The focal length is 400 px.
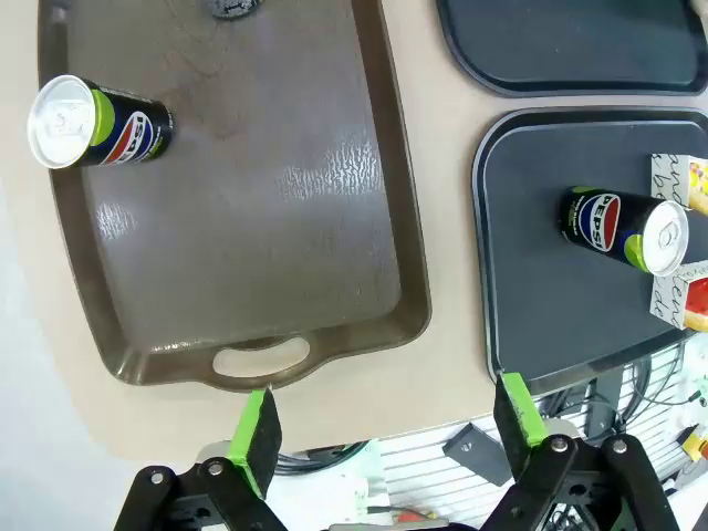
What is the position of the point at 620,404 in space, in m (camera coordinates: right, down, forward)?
(0.470, 0.235, 0.572)

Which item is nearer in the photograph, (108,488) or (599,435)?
(108,488)

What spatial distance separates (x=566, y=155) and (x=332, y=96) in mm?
207

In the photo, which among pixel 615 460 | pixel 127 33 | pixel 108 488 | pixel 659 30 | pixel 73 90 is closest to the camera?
pixel 615 460

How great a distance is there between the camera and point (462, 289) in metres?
0.34

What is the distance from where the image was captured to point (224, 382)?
0.31 metres

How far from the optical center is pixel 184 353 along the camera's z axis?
1.078 feet

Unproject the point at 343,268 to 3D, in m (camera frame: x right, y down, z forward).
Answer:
(-0.008, -0.002, 0.320)

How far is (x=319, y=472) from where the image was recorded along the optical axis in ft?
1.81

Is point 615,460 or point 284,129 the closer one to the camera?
point 615,460

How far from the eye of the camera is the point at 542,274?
336 mm

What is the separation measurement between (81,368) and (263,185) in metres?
0.27

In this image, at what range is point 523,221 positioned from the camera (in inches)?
12.65

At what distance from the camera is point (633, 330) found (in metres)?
0.36

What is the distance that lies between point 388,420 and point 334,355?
0.11 m

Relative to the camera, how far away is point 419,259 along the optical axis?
12.19 inches

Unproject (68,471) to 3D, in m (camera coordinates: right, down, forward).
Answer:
(-0.374, 0.262, 0.380)

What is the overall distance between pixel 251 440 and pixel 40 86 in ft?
1.10

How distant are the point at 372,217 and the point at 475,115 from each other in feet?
0.39

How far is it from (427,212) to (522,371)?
0.19 metres

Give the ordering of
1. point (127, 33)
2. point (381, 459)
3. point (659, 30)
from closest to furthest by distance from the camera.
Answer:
point (127, 33)
point (659, 30)
point (381, 459)

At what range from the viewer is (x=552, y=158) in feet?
1.01

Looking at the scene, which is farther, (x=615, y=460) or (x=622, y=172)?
(x=622, y=172)
